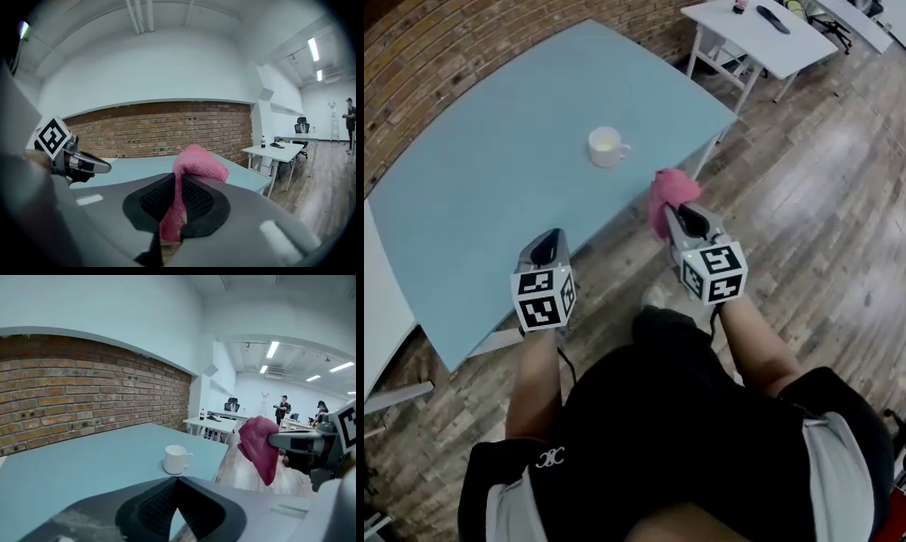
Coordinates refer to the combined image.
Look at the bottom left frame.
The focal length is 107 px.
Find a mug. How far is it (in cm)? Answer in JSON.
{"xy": [175, 459], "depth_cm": 36.7}
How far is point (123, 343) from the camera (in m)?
0.611
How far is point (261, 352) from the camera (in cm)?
275.8
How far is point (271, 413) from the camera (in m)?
4.150
